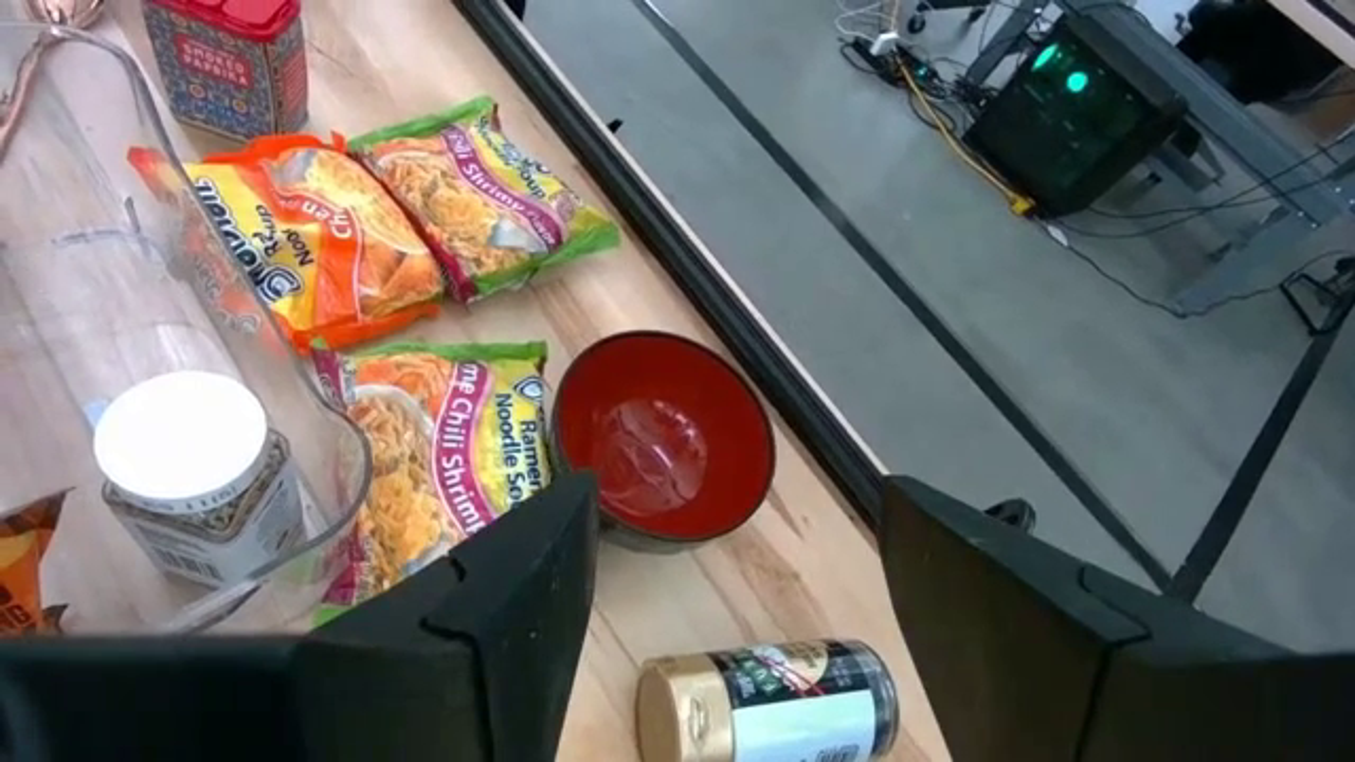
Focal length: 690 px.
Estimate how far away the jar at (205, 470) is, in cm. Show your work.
Physical size: about 5.7 cm
Edge pixels: (126, 526), (268, 427)
Apparent size = sqrt((268 - 126)^2 + (526 - 427)^2) = 173 px
Depth = focal length * physical size / apparent size = 690 * 5.7 / 173 = 22.7 cm
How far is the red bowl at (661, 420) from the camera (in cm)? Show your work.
Physical size: about 11.2 cm
Edge pixels: (599, 342), (728, 529)
Apparent size = sqrt((728 - 599)^2 + (529 - 342)^2) = 227 px
Depth = focal length * physical size / apparent size = 690 * 11.2 / 227 = 34.0 cm
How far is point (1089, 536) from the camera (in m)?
1.779
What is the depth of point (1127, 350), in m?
2.314
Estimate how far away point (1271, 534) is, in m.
2.075
